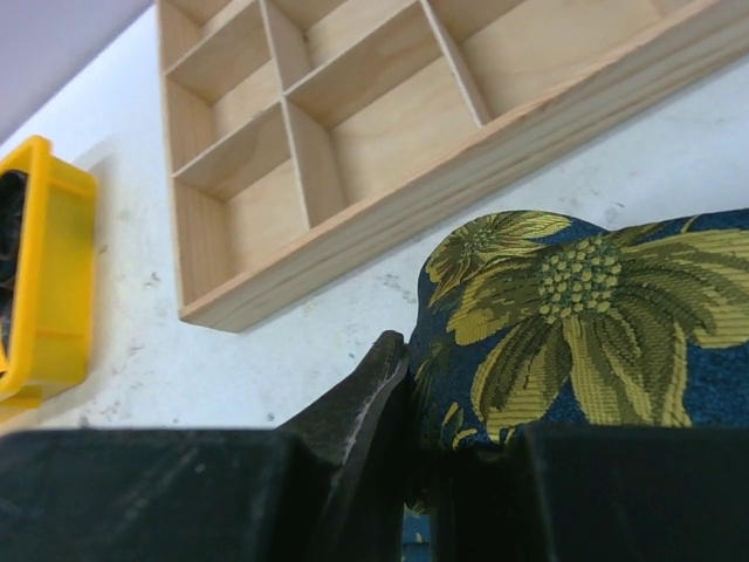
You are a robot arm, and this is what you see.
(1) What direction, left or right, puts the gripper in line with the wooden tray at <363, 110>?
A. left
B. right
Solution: A. left
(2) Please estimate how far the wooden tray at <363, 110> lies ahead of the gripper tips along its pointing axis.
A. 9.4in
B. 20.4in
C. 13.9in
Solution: A. 9.4in
